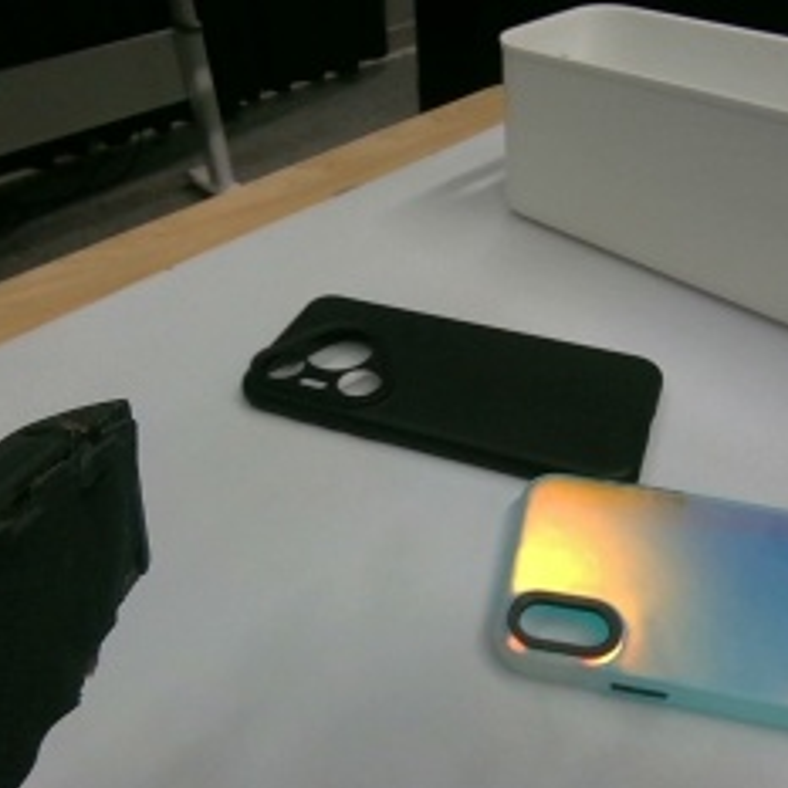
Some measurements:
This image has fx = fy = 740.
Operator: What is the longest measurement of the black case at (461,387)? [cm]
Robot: ~16.2 centimetres
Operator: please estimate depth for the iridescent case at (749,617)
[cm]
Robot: ~21.6 centimetres
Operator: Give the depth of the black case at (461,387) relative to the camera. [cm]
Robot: ~29.7 centimetres
